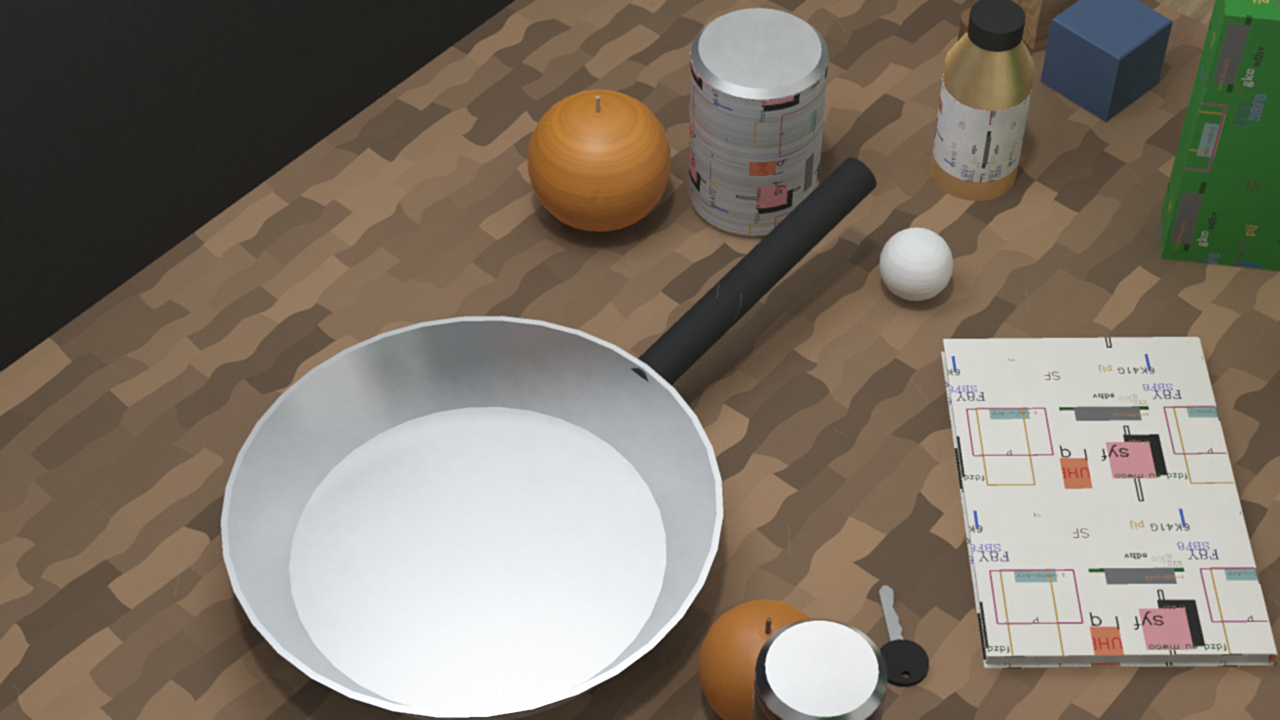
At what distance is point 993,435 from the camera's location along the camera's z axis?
1.072 meters

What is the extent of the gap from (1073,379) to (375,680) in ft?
1.295

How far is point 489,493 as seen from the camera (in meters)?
1.058

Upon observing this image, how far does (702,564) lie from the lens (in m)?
0.981

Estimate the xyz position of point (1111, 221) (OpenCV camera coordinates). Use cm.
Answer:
(26.8, -7.9, 118.9)

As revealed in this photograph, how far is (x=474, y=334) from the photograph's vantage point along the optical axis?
1.082 metres

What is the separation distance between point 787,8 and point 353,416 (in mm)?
421

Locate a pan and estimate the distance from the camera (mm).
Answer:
(492,499), 1055 mm

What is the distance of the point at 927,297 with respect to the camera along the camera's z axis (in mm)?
1134

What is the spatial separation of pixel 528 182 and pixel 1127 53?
13.94 inches

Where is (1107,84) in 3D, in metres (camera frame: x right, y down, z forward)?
(0.273, -0.161, 1.224)

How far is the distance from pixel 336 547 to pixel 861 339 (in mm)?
304

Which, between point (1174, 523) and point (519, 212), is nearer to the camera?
point (1174, 523)

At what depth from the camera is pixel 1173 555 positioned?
1.022m

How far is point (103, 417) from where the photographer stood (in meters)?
1.097

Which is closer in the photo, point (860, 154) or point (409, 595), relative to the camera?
point (409, 595)

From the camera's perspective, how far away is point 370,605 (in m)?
1.013

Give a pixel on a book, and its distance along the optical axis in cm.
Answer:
(1101, 506), 104.2 cm

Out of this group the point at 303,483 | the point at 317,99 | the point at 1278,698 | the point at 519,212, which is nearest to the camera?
the point at 1278,698
